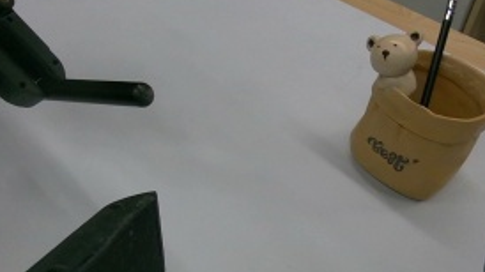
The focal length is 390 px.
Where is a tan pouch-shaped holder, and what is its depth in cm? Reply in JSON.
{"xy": [413, 140], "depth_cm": 24.0}
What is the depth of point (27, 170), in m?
0.274
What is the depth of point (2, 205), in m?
0.254
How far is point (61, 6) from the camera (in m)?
0.426
